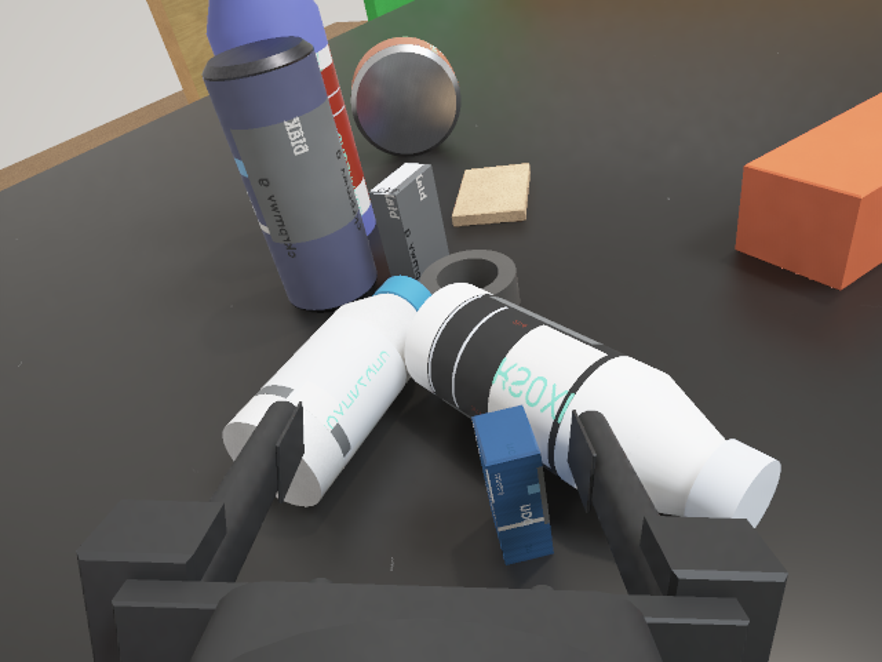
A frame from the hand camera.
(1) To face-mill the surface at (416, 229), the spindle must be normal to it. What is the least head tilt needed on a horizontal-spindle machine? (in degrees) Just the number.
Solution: 0
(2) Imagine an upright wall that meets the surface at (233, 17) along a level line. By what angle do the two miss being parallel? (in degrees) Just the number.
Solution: 26
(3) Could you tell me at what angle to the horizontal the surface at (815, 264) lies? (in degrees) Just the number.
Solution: 90
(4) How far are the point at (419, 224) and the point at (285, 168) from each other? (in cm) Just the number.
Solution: 7.6
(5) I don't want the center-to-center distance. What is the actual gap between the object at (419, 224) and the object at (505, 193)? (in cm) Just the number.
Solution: 3.7
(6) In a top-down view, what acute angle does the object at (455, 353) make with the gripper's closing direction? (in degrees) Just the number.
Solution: 48
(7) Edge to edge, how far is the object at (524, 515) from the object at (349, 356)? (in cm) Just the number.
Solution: 5.6
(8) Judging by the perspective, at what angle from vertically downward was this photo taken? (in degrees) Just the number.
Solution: 54
